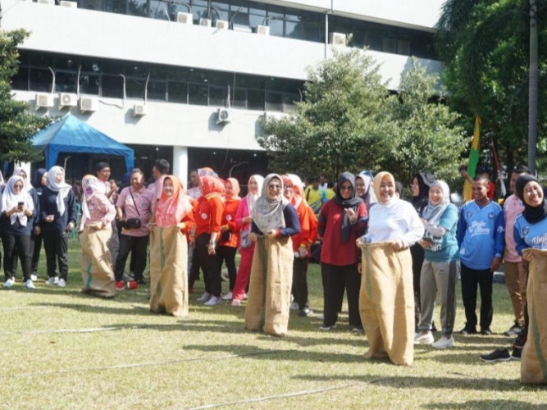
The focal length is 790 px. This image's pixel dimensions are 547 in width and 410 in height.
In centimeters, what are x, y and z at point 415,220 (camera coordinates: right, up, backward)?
(134, -15, -749)

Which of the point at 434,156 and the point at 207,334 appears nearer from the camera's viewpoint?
the point at 207,334

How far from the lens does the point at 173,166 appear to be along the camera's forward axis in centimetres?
3254

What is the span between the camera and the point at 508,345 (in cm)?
839

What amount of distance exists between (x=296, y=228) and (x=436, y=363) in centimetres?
237

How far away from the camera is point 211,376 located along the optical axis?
6.50 m

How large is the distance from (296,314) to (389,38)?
2892 centimetres

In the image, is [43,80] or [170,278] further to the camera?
[43,80]

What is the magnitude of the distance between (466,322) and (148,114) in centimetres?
2326

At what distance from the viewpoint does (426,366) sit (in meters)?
7.19

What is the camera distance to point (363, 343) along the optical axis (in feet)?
27.2

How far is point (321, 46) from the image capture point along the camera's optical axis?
113ft

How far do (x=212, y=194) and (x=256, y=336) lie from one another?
321 centimetres

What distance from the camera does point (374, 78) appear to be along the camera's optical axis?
1116 inches

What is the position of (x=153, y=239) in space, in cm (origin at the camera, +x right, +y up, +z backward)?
(-154, -45, -1017)

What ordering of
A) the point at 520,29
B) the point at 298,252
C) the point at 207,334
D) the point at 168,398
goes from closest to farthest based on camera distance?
the point at 168,398
the point at 207,334
the point at 298,252
the point at 520,29

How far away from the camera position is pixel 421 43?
127ft

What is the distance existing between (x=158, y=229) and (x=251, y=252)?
1.41 m

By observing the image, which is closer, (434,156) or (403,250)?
(403,250)

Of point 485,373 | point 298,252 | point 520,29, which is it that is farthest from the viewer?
point 520,29

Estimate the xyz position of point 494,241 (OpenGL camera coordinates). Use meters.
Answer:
(2.51, -0.41, -8.97)

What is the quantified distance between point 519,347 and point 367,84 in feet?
71.4

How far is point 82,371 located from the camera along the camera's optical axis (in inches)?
257
